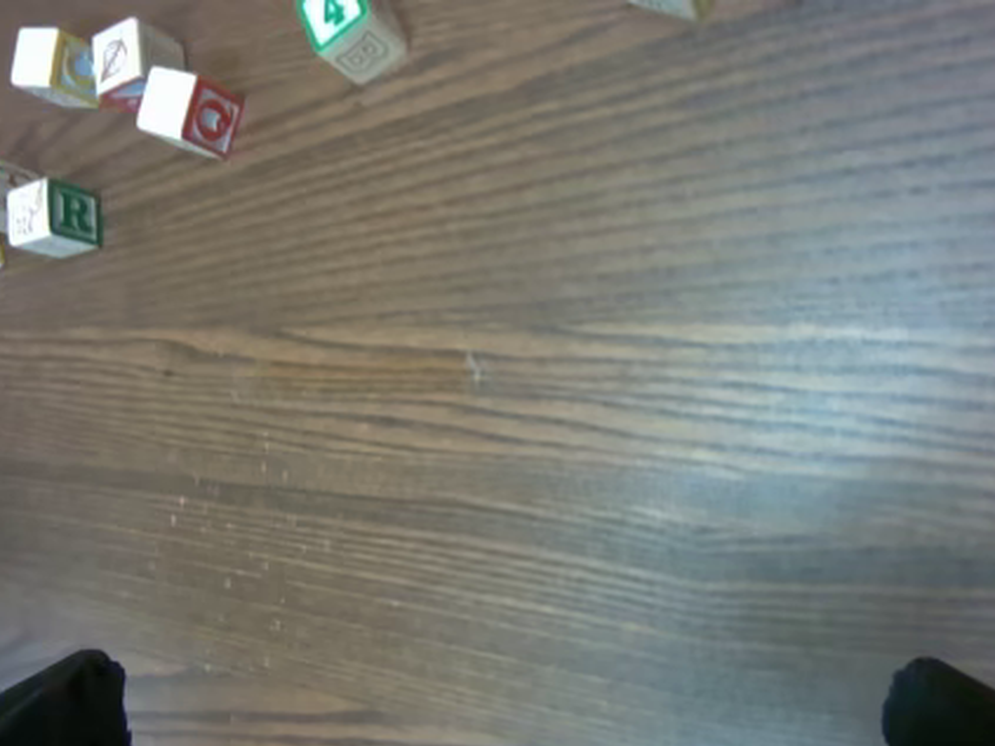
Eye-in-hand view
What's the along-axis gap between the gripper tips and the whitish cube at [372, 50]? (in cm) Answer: 28.4 centimeters
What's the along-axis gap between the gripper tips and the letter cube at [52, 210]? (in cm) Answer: 31.2 centimeters
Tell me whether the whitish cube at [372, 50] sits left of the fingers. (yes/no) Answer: yes
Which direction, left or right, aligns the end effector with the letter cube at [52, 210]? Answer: left
